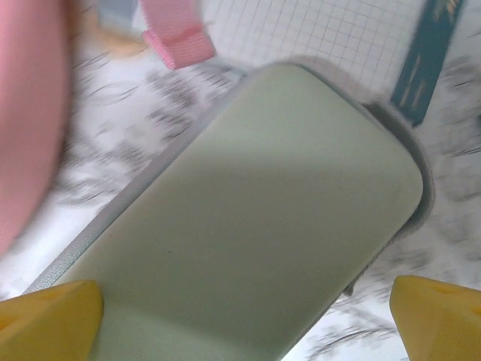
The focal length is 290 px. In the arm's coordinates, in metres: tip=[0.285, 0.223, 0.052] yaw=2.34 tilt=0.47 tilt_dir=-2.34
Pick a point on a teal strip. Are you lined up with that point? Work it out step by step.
Teal strip: pixel (428, 56)
Spot straight below the gripper: (246, 288)
Offset right in the image ≈ 0.086 m
Offset up in the image ≈ 0.093 m
Image right, in the arm's axes = (cos(yaw), sin(yaw)) = (cos(2.34), sin(2.34)) = (-0.696, 0.718)
Image up, in the arm's axes = (-sin(yaw), cos(yaw)) = (-0.718, -0.696)
Move = offset right * image right + offset up * image up = 0.086 * (-0.696, 0.718) + 0.093 * (-0.718, -0.696) = (-0.127, -0.003) m
New position = tip + move = (0.285, 0.223) + (-0.127, -0.003) = (0.158, 0.220) m
Distance to move = sqrt((-0.127)^2 + (-0.003)^2) = 0.127 m
Lined up (within 0.02 m)? 0.127 >= 0.02, so no
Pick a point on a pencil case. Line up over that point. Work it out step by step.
Pencil case: pixel (248, 218)
Spot straight below the gripper: (246, 288)
Offset right in the image ≈ 0.001 m
Offset up in the image ≈ 0.023 m
Image right, in the arm's axes = (cos(yaw), sin(yaw)) = (cos(2.34), sin(2.34)) = (-0.696, 0.718)
Image up, in the arm's axes = (-sin(yaw), cos(yaw)) = (-0.718, -0.696)
Move = offset right * image right + offset up * image up = 0.001 * (-0.696, 0.718) + 0.023 * (-0.718, -0.696) = (-0.017, -0.015) m
New position = tip + move = (0.285, 0.223) + (-0.017, -0.015) = (0.268, 0.208) m
Distance to move = sqrt((-0.017)^2 + (-0.015)^2) = 0.023 m
Already lined up (within 0.02 m)? 0.023 >= 0.02, so no
